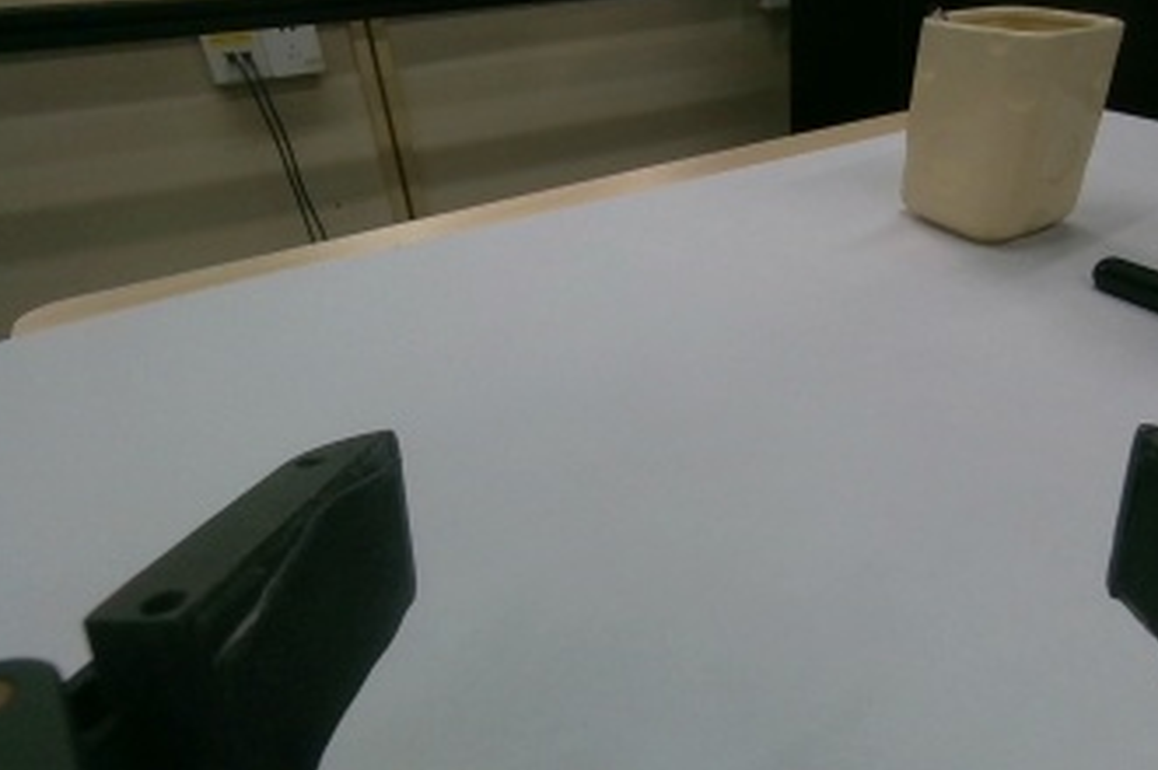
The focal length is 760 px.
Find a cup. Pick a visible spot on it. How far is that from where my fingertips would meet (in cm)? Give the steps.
Where the fingertips would meet: pixel (751, 460), depth ~ 11.4 cm
Cup: pixel (1012, 78), depth ~ 36.9 cm
Forward = object depth - fingertip depth = 36.9 - 11.4 = 25.5 cm
Right of the fingertips ~ 15.0 cm
Down from the fingertips ~ -17.0 cm
Straight-line distance = sqrt(forward**2 + right**2 + down**2) = sqrt(25.5**2 + 15.0**2 + (-17.0)**2) = 34.1 cm
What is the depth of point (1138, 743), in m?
0.18
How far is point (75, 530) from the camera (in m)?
0.25
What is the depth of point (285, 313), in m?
0.37
